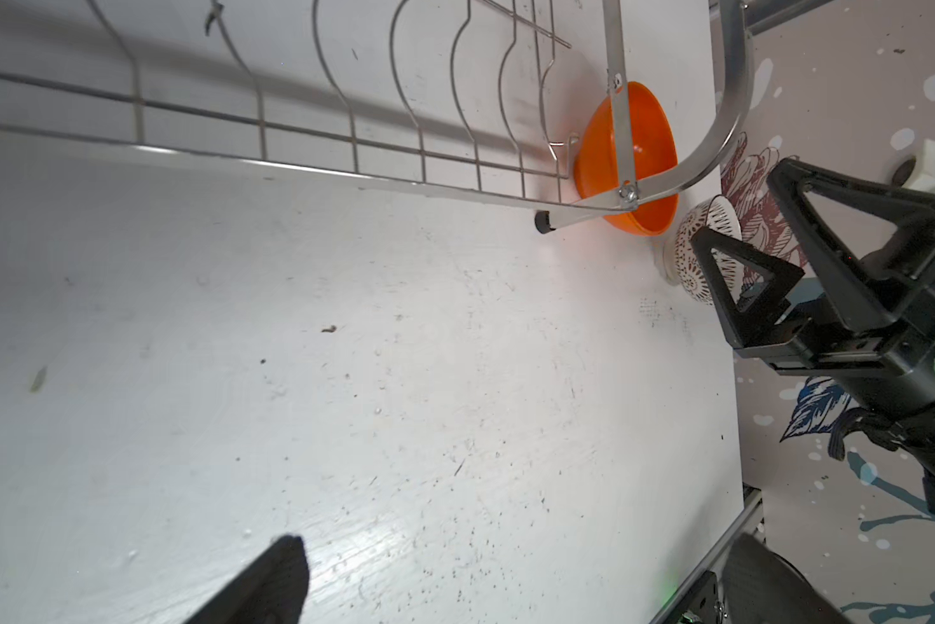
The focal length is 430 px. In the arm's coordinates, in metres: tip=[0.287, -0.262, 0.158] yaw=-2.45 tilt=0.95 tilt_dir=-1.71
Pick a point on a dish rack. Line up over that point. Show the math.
Dish rack: at (93, 56)
Going straight down, the gripper lands at: (278, 457)
Error right in the image ≈ -0.073 m
Error up in the image ≈ 0.144 m
Image right, in the arm's axes = (cos(yaw), sin(yaw)) = (cos(-2.45), sin(-2.45)) = (-0.770, -0.638)
Image up, in the arm's axes = (-sin(yaw), cos(yaw)) = (0.638, -0.770)
Move = error right · image right + error up · image up = -0.073 · (-0.770, -0.638) + 0.144 · (0.638, -0.770) = (0.148, -0.064) m
Goal = tip + move = (0.287, -0.262) + (0.148, -0.064) = (0.435, -0.326) m
Distance to move = √(0.148² + (-0.064)²) = 0.161 m
Already lined up (within 0.02 m)? 0.161 ≥ 0.02, so no
